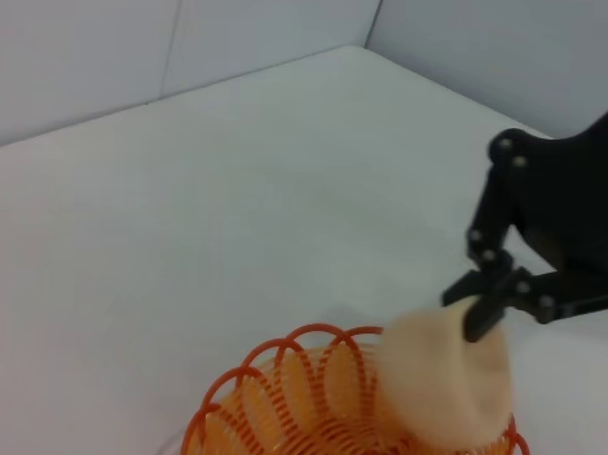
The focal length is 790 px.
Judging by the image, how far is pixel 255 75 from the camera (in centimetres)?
76.4

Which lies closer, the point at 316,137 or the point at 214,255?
the point at 214,255

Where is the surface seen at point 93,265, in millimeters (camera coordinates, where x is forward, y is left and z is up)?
(447, 119, -22)

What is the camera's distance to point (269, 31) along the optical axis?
0.747 meters

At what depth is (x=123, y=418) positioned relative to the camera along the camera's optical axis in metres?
0.362

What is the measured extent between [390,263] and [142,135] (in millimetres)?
209

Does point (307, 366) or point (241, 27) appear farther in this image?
point (241, 27)

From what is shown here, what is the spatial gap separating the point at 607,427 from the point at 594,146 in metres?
0.215

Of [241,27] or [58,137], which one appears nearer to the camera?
[58,137]

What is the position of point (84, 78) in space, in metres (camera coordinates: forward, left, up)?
(0.559, 0.153, 0.104)

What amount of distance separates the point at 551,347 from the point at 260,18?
39.0 centimetres

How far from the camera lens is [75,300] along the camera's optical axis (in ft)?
1.374

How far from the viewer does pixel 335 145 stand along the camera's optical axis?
686mm

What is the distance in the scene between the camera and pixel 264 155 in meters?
0.628

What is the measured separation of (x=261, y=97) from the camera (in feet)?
2.377

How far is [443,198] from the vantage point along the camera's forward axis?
665 millimetres

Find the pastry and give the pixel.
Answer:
(445,378)

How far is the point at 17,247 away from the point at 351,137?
349mm
